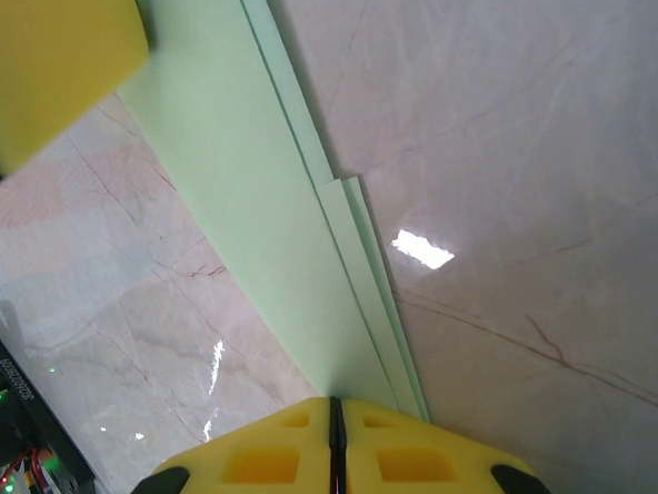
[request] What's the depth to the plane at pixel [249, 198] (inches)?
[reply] 4 in, roughly.
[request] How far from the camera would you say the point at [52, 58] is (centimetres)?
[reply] 7 cm.
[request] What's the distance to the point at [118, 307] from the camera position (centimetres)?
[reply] It's 16 cm away.
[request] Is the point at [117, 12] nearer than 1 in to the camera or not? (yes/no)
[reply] No
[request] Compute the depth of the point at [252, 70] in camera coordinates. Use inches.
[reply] I'd say 3 in.
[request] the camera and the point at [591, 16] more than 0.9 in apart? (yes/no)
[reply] Yes
